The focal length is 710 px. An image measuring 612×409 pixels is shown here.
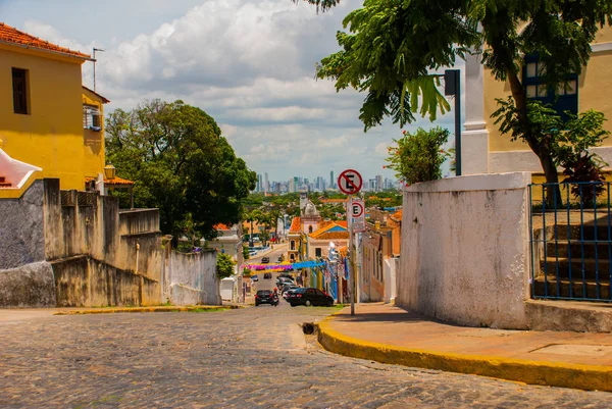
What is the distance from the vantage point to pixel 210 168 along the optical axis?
43844 mm

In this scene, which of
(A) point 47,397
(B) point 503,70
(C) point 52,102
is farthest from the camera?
(C) point 52,102

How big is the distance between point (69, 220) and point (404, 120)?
1021 cm

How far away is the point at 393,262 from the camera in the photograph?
24375 mm

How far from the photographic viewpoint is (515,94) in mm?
11172

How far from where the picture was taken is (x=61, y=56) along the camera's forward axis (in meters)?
21.7

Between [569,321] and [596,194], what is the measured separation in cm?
184

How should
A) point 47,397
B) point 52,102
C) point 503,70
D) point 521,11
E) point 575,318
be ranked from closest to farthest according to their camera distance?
point 47,397, point 575,318, point 521,11, point 503,70, point 52,102

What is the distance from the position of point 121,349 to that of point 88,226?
418 inches

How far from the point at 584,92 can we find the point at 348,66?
5.89 meters

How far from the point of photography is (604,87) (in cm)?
1437

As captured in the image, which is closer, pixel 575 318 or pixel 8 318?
pixel 575 318

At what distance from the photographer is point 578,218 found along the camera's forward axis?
405 inches

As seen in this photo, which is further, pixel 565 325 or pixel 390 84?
pixel 390 84

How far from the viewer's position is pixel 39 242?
649 inches

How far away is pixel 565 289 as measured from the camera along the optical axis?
8.66 m

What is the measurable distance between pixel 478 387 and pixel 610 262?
2.82 metres

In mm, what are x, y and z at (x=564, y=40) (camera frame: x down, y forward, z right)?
(-2540, 10969, 3999)

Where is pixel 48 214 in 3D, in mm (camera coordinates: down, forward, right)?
(243, 16875, -6129)

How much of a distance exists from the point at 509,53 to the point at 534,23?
0.60 m

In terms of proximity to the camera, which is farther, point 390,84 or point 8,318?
point 8,318

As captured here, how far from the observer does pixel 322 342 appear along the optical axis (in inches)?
381

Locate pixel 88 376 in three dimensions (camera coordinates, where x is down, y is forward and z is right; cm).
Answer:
(183, 752, -231)
